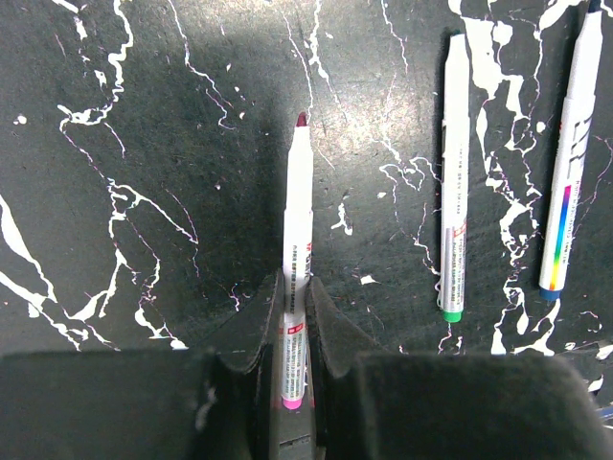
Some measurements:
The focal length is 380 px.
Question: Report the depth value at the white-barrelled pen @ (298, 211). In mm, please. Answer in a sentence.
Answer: In this image, the depth of the white-barrelled pen @ (298, 211) is roughly 127 mm.

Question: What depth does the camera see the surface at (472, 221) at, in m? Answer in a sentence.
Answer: From the lens, the surface at (472, 221) is about 0.172 m away.

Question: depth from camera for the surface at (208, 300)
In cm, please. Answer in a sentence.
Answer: From the lens, the surface at (208, 300) is about 17.2 cm away.

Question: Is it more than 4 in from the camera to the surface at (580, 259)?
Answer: yes

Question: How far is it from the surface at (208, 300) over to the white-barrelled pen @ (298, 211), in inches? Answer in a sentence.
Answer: A string stretched from the surface at (208, 300) to the white-barrelled pen @ (298, 211) would measure 2.8 in.

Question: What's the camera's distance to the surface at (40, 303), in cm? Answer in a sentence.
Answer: The camera is separated from the surface at (40, 303) by 16.1 cm.

